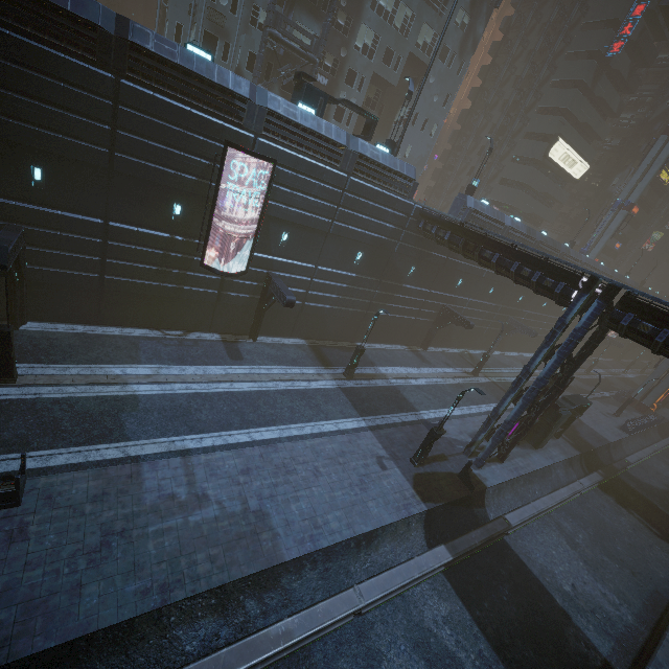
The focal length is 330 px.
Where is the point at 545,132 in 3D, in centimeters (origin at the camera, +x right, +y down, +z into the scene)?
(2714, -2606, 4309)

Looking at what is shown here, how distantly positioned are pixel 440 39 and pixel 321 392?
24045mm

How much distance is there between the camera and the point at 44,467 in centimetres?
1123

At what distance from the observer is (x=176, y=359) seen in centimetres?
1852

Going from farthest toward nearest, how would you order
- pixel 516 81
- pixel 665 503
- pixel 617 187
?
pixel 617 187 → pixel 516 81 → pixel 665 503

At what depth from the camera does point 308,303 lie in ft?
80.1

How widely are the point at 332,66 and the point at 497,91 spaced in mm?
32899

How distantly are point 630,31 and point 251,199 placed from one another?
48.9m

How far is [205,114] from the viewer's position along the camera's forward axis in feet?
52.3

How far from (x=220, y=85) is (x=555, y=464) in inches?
1213

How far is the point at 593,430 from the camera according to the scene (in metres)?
31.4

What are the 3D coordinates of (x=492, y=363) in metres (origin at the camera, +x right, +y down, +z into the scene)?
(17.84, 3.24, 37.69)

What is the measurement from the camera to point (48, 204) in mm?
14898

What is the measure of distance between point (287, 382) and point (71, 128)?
15.5 meters

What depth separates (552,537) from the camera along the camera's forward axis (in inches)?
735

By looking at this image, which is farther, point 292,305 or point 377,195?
point 377,195

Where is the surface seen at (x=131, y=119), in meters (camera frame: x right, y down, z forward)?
(-8.81, -9.31, 14.50)

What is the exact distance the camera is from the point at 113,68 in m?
13.7

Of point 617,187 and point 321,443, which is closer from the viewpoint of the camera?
point 321,443

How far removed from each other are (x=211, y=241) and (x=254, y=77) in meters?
15.6

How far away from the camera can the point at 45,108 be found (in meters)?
13.1

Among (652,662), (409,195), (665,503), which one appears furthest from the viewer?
(665,503)
